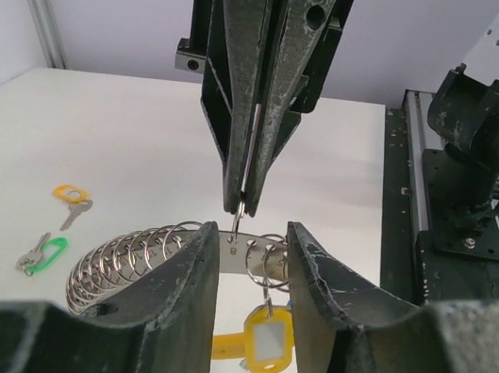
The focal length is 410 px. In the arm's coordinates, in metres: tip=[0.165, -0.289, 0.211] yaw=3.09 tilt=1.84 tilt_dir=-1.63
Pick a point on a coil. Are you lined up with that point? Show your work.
Coil: pixel (128, 256)
Spot straight below the gripper: (254, 338)
Gap right in the picture ≈ -0.053 m
Gap up in the picture ≈ 0.011 m
Picture right, in the arm's axes = (cos(yaw), sin(yaw)) = (cos(3.09), sin(3.09)) = (-0.999, 0.052)
Picture up, in the arm's axes = (-sin(yaw), cos(yaw)) = (-0.052, -0.999)
Move = gap right * picture right + gap up * picture up = -0.053 * (-0.999, 0.052) + 0.011 * (-0.052, -0.999) = (0.052, -0.014) m
Target = tip + move = (0.165, -0.289) + (0.052, -0.014) = (0.217, -0.303) m
Length of the move = sqrt(0.052^2 + (-0.014)^2) = 0.054 m
Lined up (within 0.02 m)? 0.054 >= 0.02, so no
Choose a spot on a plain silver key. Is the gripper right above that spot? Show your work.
Plain silver key: pixel (83, 205)
Spot straight below the gripper: (254, 338)
Gap right in the picture ≈ -0.202 m
Gap up in the picture ≈ 0.264 m
Picture right, in the arm's axes = (cos(yaw), sin(yaw)) = (cos(3.09), sin(3.09)) = (-0.999, 0.052)
Picture up, in the arm's axes = (-sin(yaw), cos(yaw)) = (-0.052, -0.999)
Move = gap right * picture right + gap up * picture up = -0.202 * (-0.999, 0.052) + 0.264 * (-0.052, -0.999) = (0.188, -0.274) m
Target = tip + move = (0.165, -0.289) + (0.188, -0.274) = (0.353, -0.563) m
Length of the move = sqrt(0.188^2 + (-0.274)^2) = 0.332 m
Lined up (within 0.02 m)? 0.332 >= 0.02, so no
